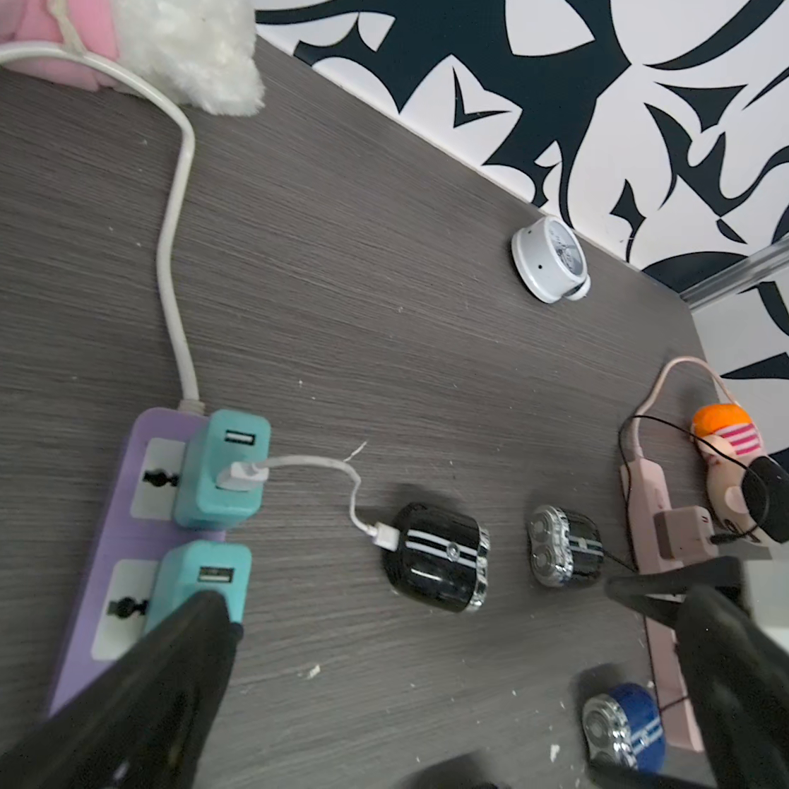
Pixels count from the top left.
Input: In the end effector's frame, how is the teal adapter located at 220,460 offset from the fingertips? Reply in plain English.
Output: Move the gripper 3.6 inches left, 1.5 inches down and 3.6 inches forward.
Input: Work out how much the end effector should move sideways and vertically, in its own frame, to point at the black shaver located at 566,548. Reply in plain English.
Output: Shift 3.7 inches right and 8.2 inches down.
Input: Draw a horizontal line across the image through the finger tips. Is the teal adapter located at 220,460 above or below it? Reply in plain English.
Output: The teal adapter located at 220,460 appears above the finger tips in the image.
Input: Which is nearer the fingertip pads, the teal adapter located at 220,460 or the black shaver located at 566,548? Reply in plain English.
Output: My pick is the teal adapter.
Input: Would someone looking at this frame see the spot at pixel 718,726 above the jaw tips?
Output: No.
